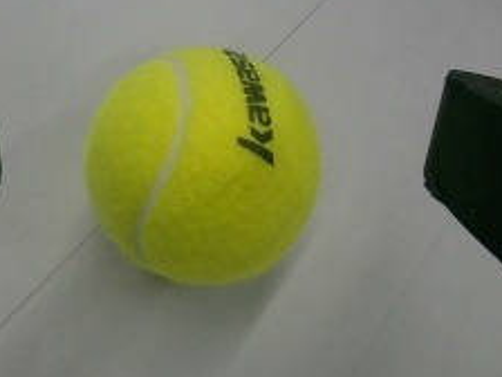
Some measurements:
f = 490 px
Question: how wide the yellow-green tennis ball at <202, 153> is?
Options: 1.4 in | 2.4 in
Answer: 2.4 in

Question: Camera-to-yellow-green tennis ball at <202, 153> range?
Options: 2.9 in | 4.4 in | 6.6 in | 10.1 in
Answer: 4.4 in

